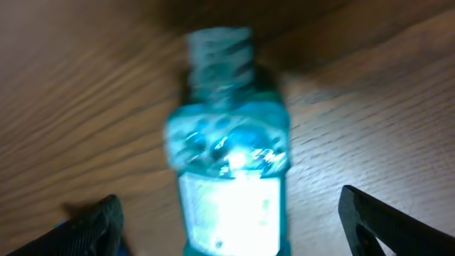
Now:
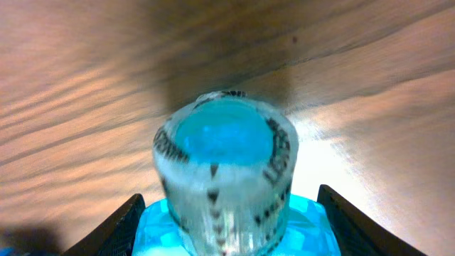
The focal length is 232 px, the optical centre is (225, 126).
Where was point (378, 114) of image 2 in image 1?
[388, 64]
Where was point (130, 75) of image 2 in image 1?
[157, 61]
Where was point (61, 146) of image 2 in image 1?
[111, 128]
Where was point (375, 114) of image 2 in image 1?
[384, 64]
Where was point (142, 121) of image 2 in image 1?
[171, 98]
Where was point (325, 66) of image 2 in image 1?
[324, 25]
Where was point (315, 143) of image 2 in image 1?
[328, 102]
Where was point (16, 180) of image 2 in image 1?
[81, 162]
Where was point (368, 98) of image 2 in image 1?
[374, 49]
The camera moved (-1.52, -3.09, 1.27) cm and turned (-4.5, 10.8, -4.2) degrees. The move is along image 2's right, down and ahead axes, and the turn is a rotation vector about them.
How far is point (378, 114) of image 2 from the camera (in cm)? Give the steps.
Same point in image 1: (388, 64)
Lens distortion: small
Without the rotation = (388, 64) rotated by (4.5, -10.8, 4.2) degrees = (336, 61)
Shift in y = 61 − 114 = -53 px
Pixels from centre = 61 − 126 = -65 px
Depth = (focal length × move down − pixels from centre × move ahead) ÷ shift = (232 × (-3.09) − (-65) × 1.27) ÷ (-53) = (-716.88 − (-82.55)) ÷ (-53) = -634.33 ÷ (-53) = 12.0 cm
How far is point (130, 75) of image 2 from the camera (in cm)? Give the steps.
Same point in image 1: (157, 61)
Lens distortion: small
Without the rotation = (157, 61) rotated by (4.5, -10.8, 4.2) degrees = (110, 28)
Shift in y = 28 − 75 = -47 px
Pixels from centre = 28 − 126 = -98 px
Depth = (focal length × move down − pixels from centre × move ahead) ÷ shift = (232 × (-3.09) − (-98) × 1.27) ÷ (-47) = (-716.88 − (-124.46)) ÷ (-47) = -592.42 ÷ (-47) = 12.6 cm
